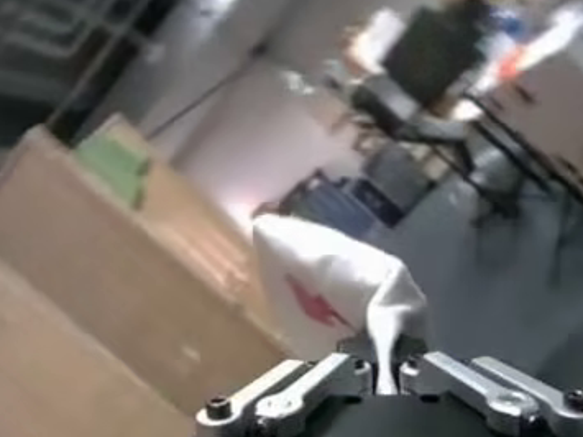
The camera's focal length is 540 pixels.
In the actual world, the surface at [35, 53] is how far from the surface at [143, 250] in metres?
3.34

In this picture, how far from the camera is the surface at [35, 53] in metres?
4.69

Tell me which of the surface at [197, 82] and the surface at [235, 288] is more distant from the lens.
surface at [197, 82]

